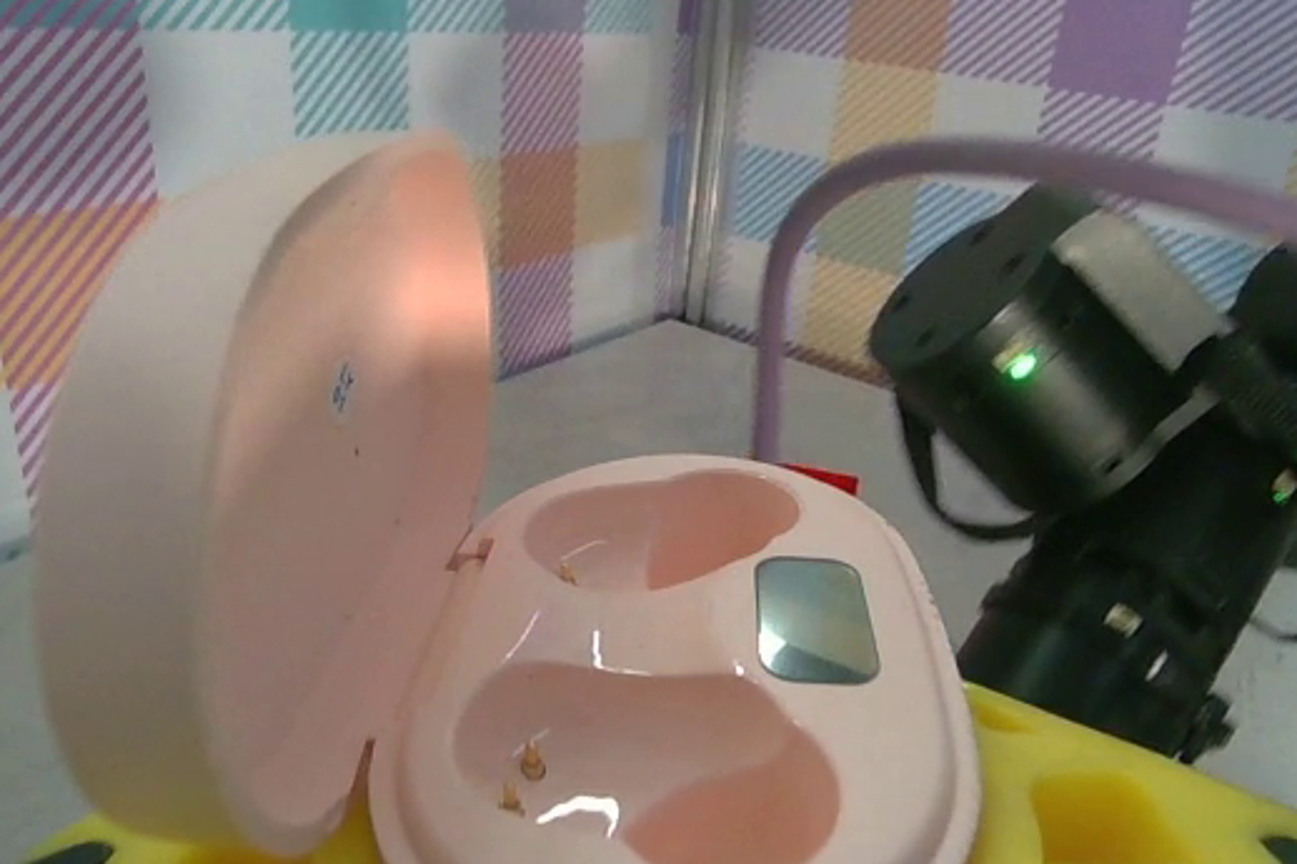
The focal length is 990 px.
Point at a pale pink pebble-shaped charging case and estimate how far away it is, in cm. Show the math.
Position in the image: (554, 795)
Edges: (63, 384), (978, 784)
Span in pixels = √((978 − 63)² + (784 − 384)²) = 999 px
Physical span ≈ 5.5 cm
Depth = focal length × physical span / span in pixels = 990 × 5.5 / 999 = 5.5 cm
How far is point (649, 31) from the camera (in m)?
0.84
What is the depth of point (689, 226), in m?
0.95
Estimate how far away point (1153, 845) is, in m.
0.06
